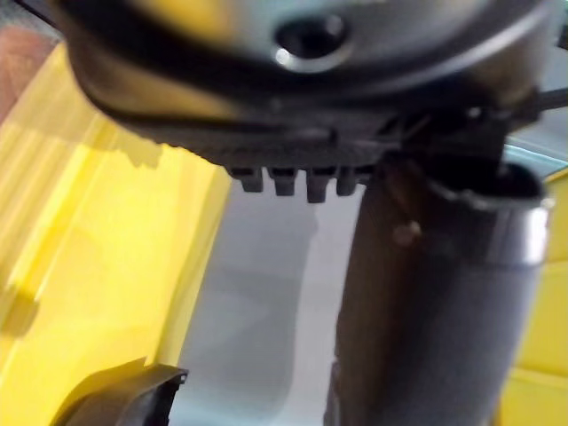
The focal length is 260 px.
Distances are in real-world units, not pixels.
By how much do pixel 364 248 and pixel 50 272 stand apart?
0.164 meters

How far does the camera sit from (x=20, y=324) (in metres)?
0.126

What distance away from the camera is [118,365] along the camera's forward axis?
0.226 m

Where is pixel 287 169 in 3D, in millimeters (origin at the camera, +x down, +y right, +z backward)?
(-20, -3, -92)

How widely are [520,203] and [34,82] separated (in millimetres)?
238

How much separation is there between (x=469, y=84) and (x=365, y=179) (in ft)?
0.140

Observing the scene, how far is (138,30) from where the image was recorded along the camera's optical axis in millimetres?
41

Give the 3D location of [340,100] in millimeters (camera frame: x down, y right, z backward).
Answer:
(-22, 8, -47)

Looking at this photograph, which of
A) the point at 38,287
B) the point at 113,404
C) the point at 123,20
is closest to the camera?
the point at 123,20

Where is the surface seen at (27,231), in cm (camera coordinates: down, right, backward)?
(0.2, -13.5, -13.2)

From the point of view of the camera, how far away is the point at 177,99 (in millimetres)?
48

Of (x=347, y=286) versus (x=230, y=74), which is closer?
(x=230, y=74)

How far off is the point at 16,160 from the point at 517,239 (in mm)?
216

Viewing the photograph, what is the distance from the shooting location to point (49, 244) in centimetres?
13.9

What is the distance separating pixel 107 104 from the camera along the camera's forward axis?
0.053 metres

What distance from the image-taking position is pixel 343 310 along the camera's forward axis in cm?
7.2

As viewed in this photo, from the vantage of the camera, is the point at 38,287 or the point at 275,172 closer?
the point at 275,172

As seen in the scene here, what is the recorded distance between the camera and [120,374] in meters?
0.227

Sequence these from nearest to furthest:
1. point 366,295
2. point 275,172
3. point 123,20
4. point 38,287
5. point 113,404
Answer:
1. point 123,20
2. point 366,295
3. point 275,172
4. point 38,287
5. point 113,404

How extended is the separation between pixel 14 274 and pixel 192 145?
0.136 m

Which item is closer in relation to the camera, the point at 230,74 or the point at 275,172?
the point at 230,74

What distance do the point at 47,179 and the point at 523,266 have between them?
0.200 metres

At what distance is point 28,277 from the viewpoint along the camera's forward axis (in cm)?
13.1
